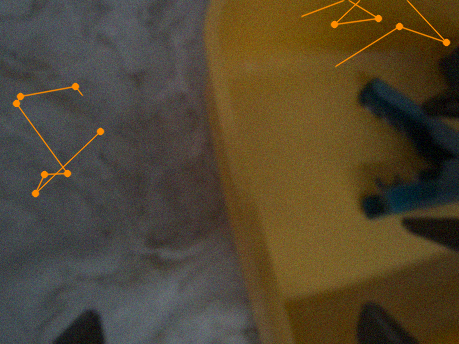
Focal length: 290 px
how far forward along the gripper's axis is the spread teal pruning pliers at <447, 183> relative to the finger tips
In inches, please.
Roughly 4.2 inches ahead of the tips.

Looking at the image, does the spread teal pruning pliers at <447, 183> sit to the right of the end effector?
yes

